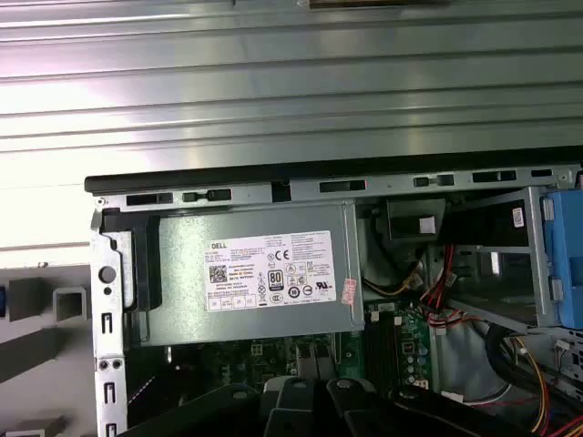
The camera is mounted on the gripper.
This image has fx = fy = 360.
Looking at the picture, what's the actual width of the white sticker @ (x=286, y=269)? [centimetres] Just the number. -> 4.2
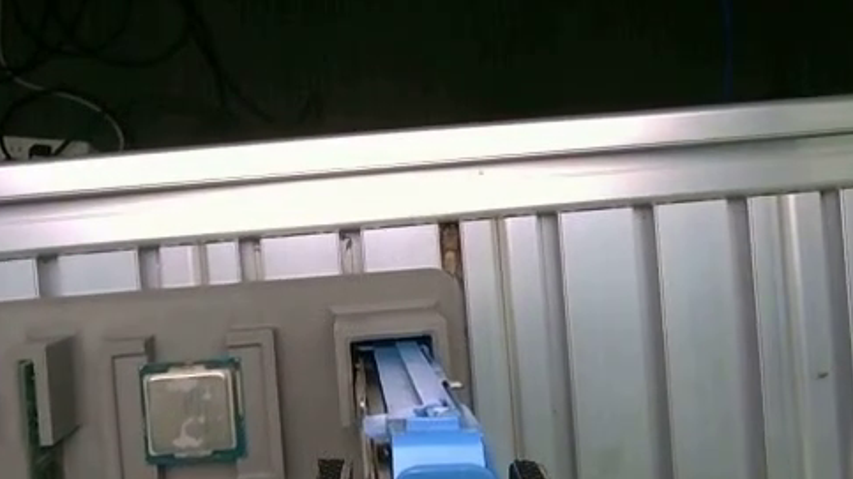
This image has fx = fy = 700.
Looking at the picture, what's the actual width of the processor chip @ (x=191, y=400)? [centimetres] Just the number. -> 3.4
